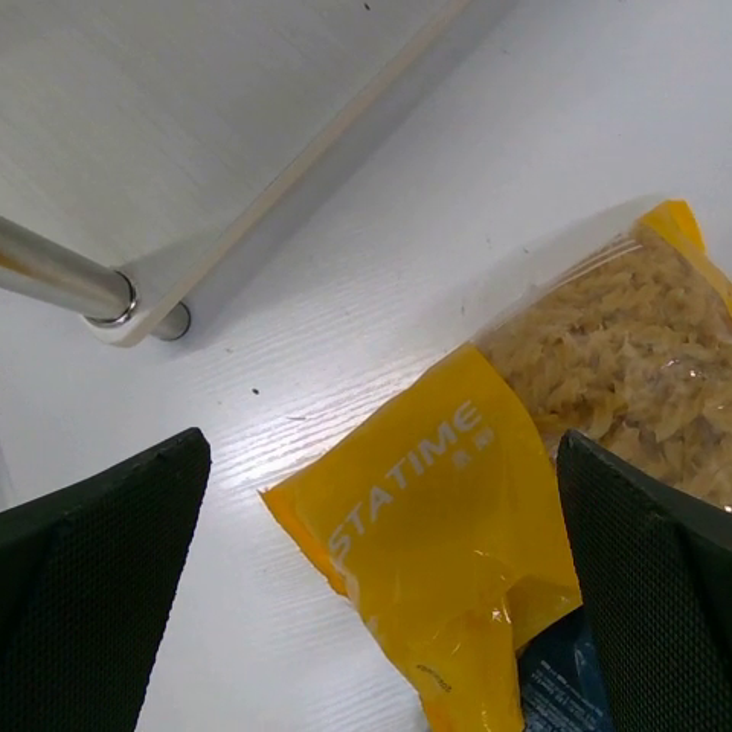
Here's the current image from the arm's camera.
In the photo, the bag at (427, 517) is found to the right of the gripper.
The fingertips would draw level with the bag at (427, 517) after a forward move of 1.1 inches.
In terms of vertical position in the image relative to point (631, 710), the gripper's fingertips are further up.
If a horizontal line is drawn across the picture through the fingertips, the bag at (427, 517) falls below it.
